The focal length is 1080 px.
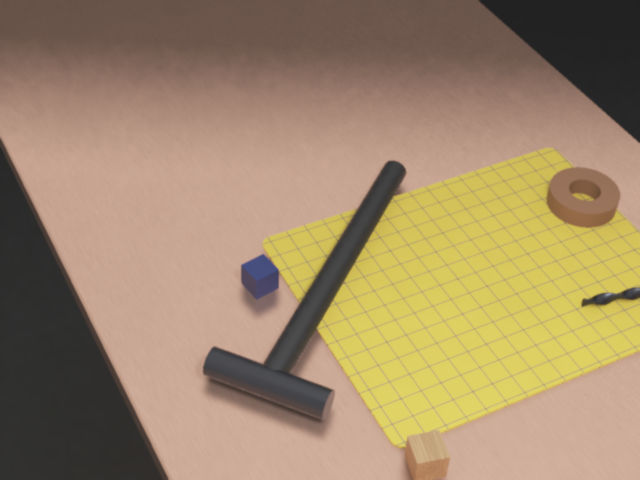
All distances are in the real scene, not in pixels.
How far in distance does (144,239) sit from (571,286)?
1.341ft

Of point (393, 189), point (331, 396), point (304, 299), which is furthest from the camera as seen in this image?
point (393, 189)

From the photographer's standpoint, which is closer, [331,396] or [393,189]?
[331,396]

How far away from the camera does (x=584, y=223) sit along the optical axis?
42.07 inches

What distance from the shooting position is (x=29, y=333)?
6.278 feet

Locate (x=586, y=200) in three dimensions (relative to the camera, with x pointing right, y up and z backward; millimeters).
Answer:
(272, 40, -1102)

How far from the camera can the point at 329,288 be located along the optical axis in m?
0.972

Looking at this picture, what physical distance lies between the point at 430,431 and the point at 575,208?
12.59 inches

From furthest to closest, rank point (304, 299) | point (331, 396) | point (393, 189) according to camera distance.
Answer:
point (393, 189), point (304, 299), point (331, 396)

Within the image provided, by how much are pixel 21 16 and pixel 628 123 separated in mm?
1526

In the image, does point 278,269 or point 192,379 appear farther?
point 278,269

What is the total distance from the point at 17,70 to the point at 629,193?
68.9 cm

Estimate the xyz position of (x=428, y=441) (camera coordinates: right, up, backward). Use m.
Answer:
(0.086, -0.159, -0.853)

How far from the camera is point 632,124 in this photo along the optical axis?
2412 millimetres

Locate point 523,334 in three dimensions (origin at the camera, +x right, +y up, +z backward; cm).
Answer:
(18.3, -8.5, -96.9)

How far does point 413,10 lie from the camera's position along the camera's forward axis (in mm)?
1351

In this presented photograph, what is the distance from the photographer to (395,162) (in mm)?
1098

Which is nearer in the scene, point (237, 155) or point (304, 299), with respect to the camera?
point (304, 299)

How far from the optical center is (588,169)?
3.634 ft

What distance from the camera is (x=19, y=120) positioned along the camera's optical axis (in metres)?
1.165

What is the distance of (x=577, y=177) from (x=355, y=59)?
1.038 feet

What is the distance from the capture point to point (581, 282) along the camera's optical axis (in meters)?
1.018

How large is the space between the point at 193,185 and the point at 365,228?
0.191 m
